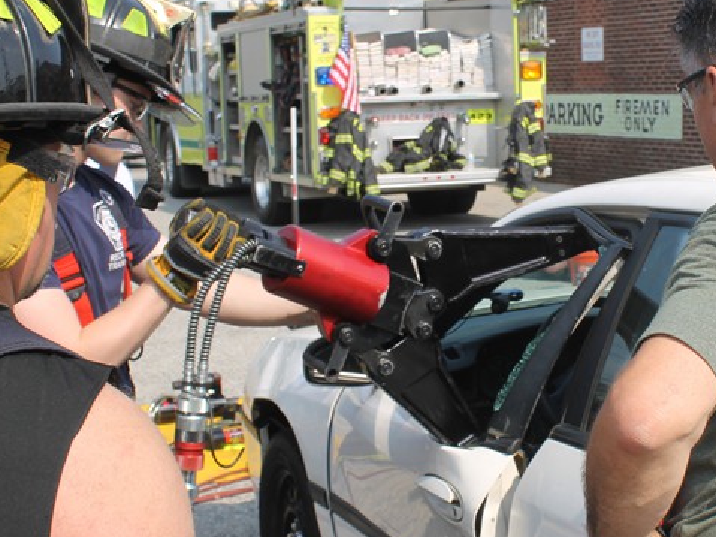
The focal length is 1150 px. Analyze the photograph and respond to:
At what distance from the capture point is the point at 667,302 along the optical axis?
1.60 metres

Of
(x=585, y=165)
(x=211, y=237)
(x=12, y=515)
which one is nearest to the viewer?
(x=12, y=515)

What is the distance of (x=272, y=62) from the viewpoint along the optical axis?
46.0 ft

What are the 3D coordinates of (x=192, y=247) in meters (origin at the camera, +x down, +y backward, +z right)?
(-0.04, -2.42, -0.34)

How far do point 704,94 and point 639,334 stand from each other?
875mm

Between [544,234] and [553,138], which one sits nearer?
[544,234]

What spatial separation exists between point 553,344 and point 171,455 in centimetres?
162

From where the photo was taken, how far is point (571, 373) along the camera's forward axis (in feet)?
9.19

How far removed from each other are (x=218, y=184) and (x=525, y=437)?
1452 centimetres

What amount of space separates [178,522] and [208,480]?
3684 mm

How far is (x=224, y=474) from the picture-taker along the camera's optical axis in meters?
4.86

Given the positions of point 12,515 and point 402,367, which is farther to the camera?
point 402,367

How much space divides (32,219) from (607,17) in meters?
16.4

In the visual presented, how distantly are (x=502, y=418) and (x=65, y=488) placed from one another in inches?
67.1

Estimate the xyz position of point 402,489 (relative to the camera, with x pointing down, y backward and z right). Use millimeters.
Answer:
(593, -3076, 120)

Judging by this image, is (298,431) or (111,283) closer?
(111,283)

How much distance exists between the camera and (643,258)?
2692 mm

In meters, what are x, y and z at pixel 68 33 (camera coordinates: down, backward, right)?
(-0.31, -1.58, -0.39)

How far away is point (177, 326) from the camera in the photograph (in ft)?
30.4

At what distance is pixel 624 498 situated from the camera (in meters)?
1.63

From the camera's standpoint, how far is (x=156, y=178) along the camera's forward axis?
261 centimetres

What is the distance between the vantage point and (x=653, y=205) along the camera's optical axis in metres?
2.78

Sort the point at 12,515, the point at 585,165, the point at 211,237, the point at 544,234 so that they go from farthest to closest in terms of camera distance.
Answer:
the point at 585,165, the point at 544,234, the point at 211,237, the point at 12,515
